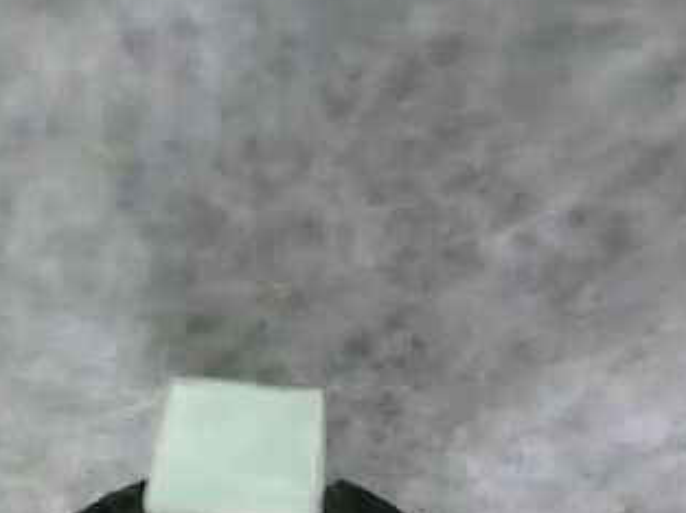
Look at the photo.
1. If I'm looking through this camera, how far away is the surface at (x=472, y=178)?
10.8 centimeters
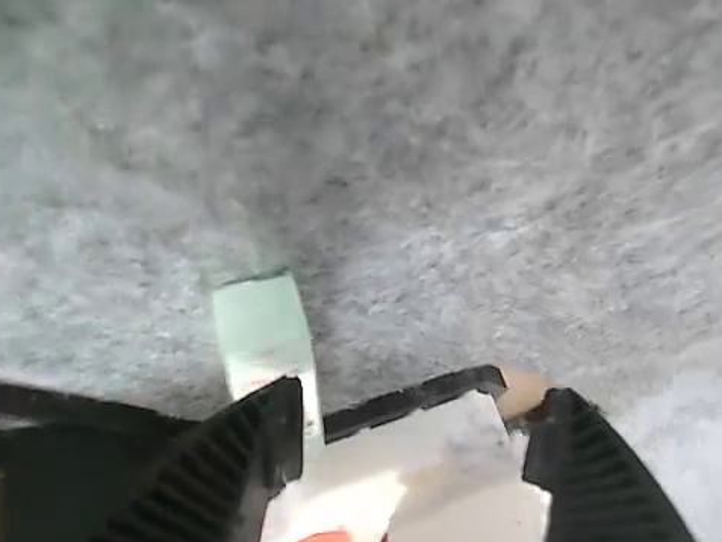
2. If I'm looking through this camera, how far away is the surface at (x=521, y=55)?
10.2 centimeters
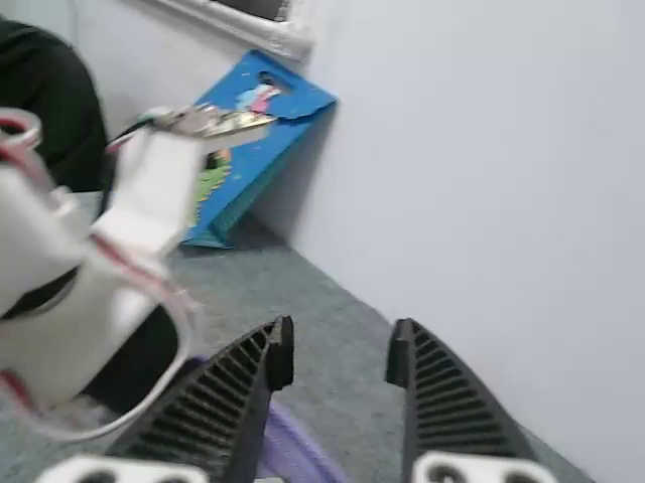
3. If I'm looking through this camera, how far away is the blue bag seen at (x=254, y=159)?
59.1 centimeters
